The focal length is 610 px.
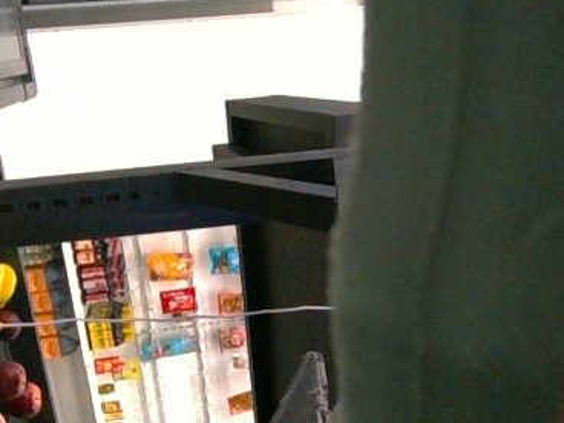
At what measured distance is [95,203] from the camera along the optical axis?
60.5 cm

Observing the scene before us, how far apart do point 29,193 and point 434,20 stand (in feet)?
1.889

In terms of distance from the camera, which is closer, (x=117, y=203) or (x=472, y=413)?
(x=472, y=413)

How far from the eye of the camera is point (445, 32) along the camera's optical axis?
8.1 cm

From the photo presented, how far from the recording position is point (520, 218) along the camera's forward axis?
0.082 meters

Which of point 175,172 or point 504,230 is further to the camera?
point 175,172

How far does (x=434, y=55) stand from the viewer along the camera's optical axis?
8.2cm

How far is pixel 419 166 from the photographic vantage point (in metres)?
0.087

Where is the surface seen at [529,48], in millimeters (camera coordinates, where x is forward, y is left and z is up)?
(77, -31, 20)

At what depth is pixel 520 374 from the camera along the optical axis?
0.284 feet

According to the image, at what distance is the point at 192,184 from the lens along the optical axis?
1.947ft

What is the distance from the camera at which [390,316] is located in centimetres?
9.4

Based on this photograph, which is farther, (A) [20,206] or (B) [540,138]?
(A) [20,206]

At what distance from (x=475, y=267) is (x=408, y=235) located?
0.011 m

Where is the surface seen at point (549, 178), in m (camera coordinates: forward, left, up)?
(0.080, -0.035, 0.004)

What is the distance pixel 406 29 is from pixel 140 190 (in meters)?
0.549

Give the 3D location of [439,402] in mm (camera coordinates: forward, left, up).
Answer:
(92, -24, -29)

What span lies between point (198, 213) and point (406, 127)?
57.2 cm

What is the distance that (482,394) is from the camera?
0.089 m
